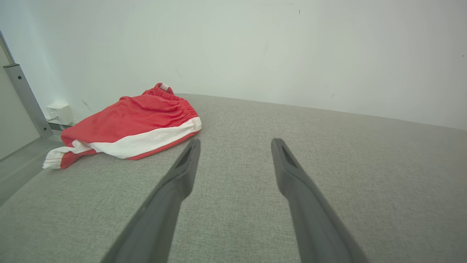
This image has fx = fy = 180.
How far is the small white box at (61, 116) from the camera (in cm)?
79.4
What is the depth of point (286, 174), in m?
0.081
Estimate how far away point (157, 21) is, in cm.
57.2
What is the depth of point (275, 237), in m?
0.190
